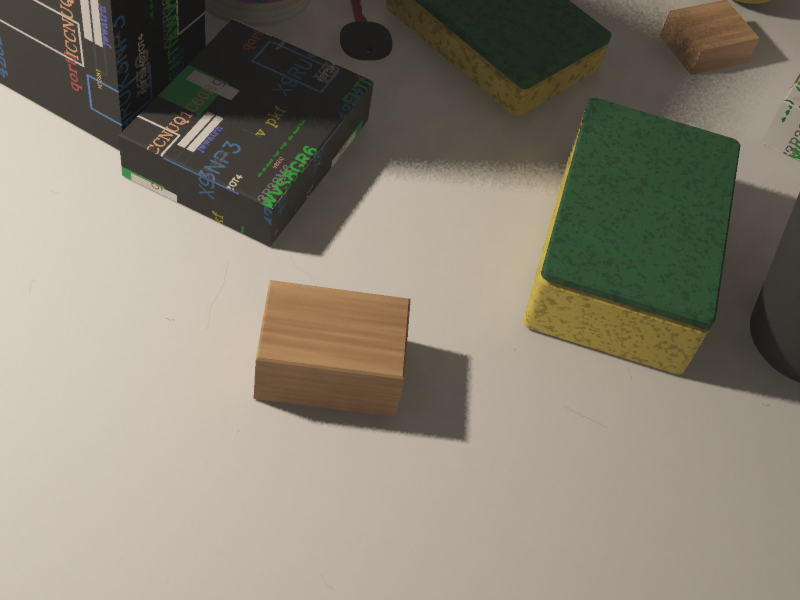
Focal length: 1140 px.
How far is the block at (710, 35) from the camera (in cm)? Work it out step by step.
True size ~ 4.4 cm
Endpoints: (667, 45), (750, 27)
Size in the image = sqrt((750 - 667)**2 + (45 - 27)**2) = 85 px
Depth = focal length * true size / size in the image = 1140 * 4.4 / 85 = 59.0 cm
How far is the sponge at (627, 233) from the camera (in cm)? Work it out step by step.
True size ~ 7.2 cm
Endpoints: (553, 213), (723, 260)
Size in the image = sqrt((723 - 553)**2 + (260 - 213)**2) = 176 px
Depth = focal length * true size / size in the image = 1140 * 7.2 / 176 = 46.6 cm
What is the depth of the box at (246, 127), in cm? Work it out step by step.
True size ~ 8.1 cm
Endpoints: (164, 88), (330, 168)
Size in the image = sqrt((330 - 164)**2 + (168 - 88)**2) = 184 px
Depth = focal length * true size / size in the image = 1140 * 8.1 / 184 = 50.2 cm
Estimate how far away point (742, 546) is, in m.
0.439
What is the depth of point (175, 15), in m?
0.496
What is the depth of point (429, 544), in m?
0.423
